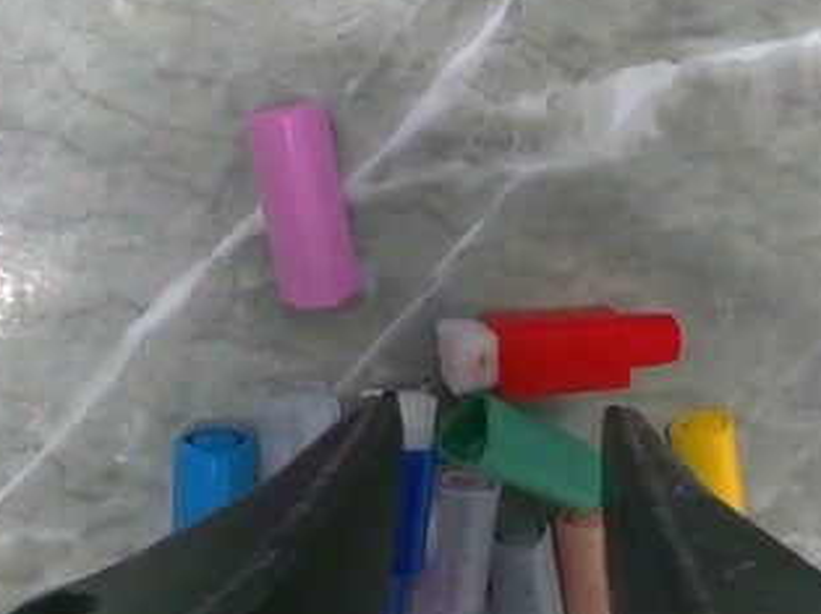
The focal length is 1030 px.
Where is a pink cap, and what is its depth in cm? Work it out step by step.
Pixel: (299, 178)
Edge pixels: (285, 107), (324, 307)
Size in pixels = √((324 − 285)² + (307 − 107)²) = 204 px
True size ≈ 3.0 cm
Distance = focal length × true size ÷ size in pixels = 1030 × 3.0 ÷ 204 = 15.1 cm
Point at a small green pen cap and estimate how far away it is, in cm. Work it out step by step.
Pixel: (513, 448)
Edge pixels: (513, 487), (538, 421)
Size in pixels = √((538 − 513)² + (487 − 421)²) = 71 px
True size ≈ 1.2 cm
Distance = focal length × true size ÷ size in pixels = 1030 × 1.2 ÷ 71 = 17.4 cm
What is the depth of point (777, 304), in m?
0.19
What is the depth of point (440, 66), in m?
0.16
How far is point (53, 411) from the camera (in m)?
0.16
